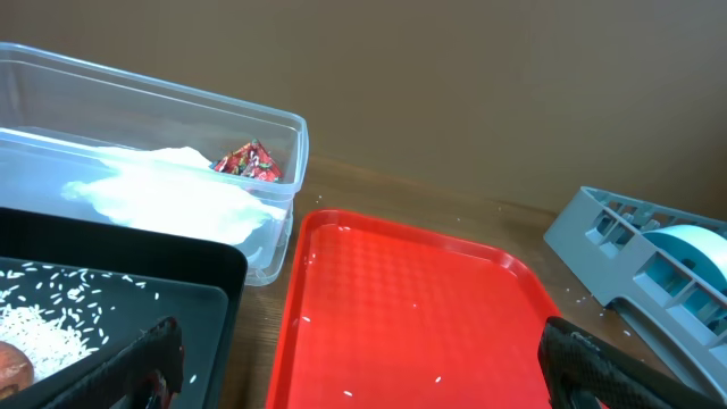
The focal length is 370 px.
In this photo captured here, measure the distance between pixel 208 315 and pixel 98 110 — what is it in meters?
0.291

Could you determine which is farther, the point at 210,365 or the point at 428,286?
the point at 428,286

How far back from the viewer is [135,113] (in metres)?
0.417

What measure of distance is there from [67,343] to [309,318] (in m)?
0.166

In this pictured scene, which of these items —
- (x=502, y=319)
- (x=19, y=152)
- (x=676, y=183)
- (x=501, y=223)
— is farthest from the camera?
(x=676, y=183)

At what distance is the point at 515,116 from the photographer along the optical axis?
60.0 centimetres

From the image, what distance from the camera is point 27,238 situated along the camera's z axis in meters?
0.273

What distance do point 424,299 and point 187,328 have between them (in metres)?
0.223

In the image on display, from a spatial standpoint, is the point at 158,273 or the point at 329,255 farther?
the point at 329,255

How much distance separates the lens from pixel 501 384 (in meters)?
0.317

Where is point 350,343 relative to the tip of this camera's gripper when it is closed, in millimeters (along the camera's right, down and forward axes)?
(-11, 82, 211)

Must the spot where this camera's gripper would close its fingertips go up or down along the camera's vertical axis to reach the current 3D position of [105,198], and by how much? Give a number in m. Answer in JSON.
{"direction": "up", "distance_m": 0.039}

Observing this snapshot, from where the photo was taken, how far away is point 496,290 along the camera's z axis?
438 millimetres

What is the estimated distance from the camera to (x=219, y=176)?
10.69 inches

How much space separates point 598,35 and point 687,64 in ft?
0.537

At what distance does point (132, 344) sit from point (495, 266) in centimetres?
46.7

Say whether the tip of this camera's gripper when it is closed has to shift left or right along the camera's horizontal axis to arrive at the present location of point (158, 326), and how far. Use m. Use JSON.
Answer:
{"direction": "left", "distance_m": 0.047}

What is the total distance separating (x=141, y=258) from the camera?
0.963ft

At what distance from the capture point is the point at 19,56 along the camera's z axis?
0.372 metres

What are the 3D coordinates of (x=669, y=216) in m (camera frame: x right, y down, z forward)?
(0.523, 0.019, 0.624)

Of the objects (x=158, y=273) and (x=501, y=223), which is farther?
(x=501, y=223)

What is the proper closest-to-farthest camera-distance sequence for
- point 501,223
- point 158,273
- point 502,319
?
point 158,273
point 502,319
point 501,223

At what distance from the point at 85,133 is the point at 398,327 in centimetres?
41.4

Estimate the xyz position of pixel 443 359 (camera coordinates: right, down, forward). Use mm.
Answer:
(70, 135, 322)

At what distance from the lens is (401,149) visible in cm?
61.9

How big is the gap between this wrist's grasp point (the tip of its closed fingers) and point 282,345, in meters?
0.197

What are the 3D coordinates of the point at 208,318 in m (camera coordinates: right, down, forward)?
(-0.122, 0.088, 0.286)
